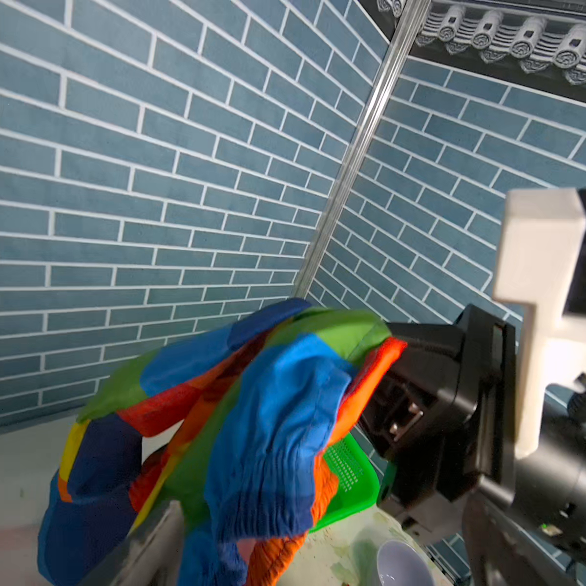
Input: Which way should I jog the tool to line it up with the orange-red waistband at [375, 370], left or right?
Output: right
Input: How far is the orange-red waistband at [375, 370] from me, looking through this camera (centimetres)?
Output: 13.4cm
